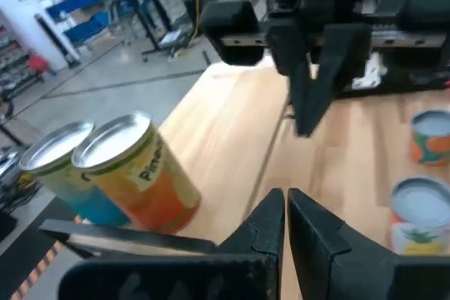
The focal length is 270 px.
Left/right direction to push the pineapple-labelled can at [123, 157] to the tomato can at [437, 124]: right.
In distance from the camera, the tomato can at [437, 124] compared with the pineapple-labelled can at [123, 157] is farther.
